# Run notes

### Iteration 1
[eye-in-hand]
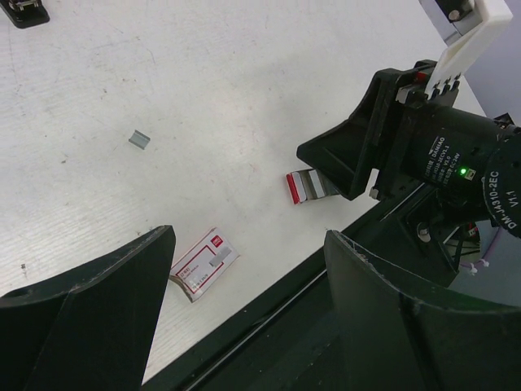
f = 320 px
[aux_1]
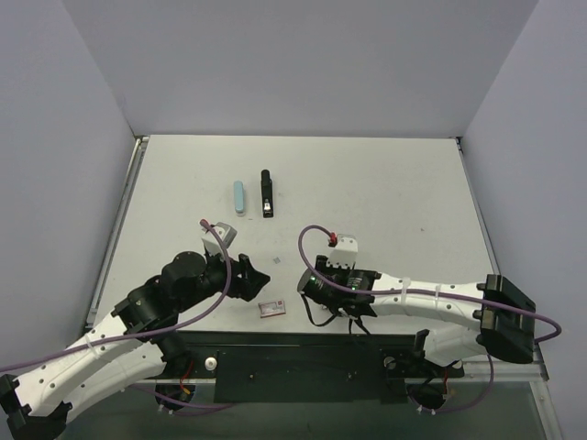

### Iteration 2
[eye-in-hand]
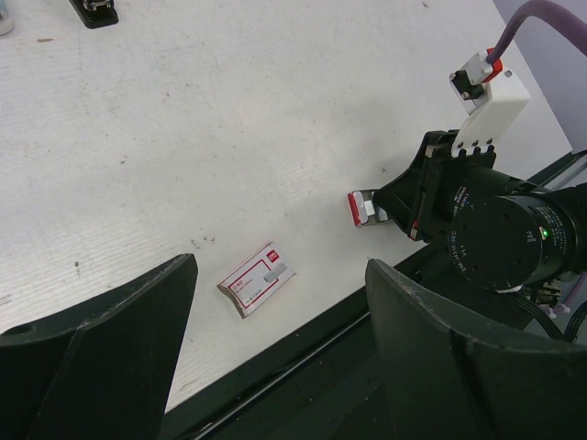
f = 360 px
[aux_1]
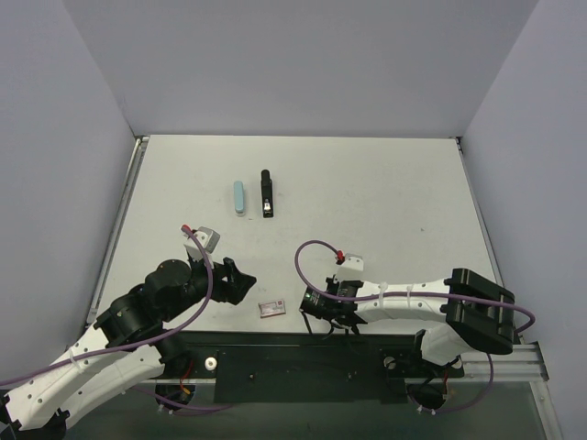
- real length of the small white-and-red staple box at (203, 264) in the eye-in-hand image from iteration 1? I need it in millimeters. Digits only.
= 62
